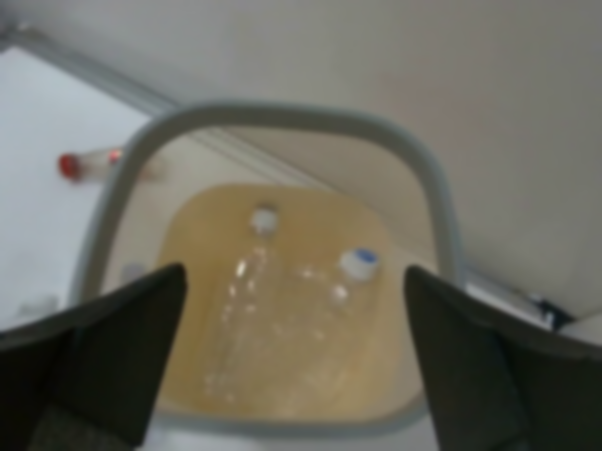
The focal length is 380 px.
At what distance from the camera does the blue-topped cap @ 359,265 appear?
14.9 inches

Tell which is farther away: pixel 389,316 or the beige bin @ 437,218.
pixel 389,316

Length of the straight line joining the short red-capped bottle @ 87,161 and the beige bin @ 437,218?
21.3 inches

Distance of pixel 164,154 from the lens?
12.4 inches

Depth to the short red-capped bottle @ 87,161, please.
23.3 inches

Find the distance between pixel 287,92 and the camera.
21.2 inches

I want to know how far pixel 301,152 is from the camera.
13.8 inches

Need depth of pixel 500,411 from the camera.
2.9 inches

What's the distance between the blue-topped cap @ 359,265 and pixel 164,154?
8.2 inches

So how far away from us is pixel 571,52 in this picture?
12.5 inches

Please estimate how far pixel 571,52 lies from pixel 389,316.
11.1 inches

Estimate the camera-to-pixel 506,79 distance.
14.3 inches

